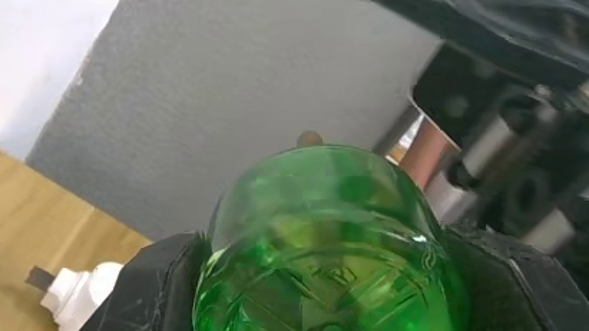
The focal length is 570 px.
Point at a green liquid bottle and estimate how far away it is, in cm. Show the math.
Pixel: (331, 307)
Opposite edges: (198, 288), (462, 288)
Size in pixels = 462 - 198 = 264 px
Physical size ~ 4.0 cm
Distance = focal length * physical size / size in pixels = 570 * 4.0 / 264 = 8.6 cm
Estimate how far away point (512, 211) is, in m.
0.146
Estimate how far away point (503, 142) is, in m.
0.150
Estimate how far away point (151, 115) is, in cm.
65.1
